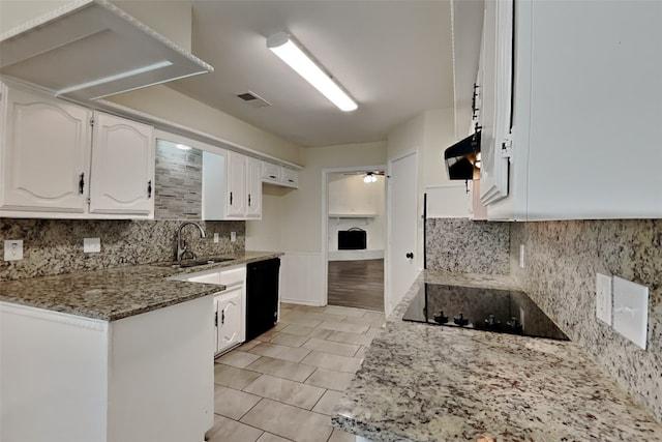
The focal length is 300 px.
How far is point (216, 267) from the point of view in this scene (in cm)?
284

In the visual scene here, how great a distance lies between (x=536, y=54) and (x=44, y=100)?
242 centimetres

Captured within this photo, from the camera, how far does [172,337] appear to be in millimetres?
1616

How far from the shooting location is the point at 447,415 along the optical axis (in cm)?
63

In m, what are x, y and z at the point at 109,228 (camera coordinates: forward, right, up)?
(2.44, -1.78, -0.06)

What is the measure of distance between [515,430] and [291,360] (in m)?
2.66

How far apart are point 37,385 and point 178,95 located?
2.53m

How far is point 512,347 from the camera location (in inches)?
39.7

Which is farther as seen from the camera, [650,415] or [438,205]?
[438,205]

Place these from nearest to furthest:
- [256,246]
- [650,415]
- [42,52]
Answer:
[650,415], [42,52], [256,246]

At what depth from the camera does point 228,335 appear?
3023 millimetres

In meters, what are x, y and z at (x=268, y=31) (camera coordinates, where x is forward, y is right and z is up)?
(2.01, -0.41, 1.25)

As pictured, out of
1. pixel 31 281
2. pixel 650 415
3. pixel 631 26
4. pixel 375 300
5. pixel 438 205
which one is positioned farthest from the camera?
pixel 375 300

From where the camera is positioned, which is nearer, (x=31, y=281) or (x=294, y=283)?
(x=31, y=281)

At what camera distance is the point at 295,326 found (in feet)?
12.9

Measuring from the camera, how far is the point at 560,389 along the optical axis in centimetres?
74

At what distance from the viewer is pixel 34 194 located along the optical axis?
5.70 feet

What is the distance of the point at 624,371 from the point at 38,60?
8.32 feet

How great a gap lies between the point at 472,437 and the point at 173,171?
3242mm

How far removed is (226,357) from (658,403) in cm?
309

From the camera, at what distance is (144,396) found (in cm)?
147

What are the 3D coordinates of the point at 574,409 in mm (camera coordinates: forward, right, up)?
(664, 531, -410)
